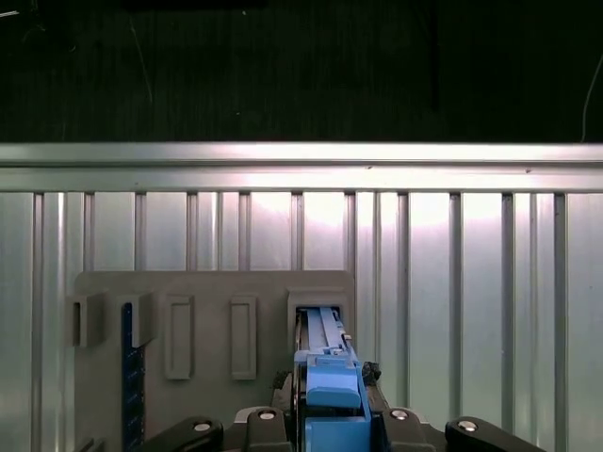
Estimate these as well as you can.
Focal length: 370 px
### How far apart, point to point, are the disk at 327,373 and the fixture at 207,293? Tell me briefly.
15.9 cm or so.

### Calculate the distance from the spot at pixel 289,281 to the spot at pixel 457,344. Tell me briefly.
Best guess: 13.5 cm.

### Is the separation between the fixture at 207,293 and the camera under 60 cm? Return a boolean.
True

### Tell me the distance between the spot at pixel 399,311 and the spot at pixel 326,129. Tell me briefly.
About 86.5 cm, straight-line.

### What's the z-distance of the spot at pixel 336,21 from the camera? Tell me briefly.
Estimated at 108.4 cm.

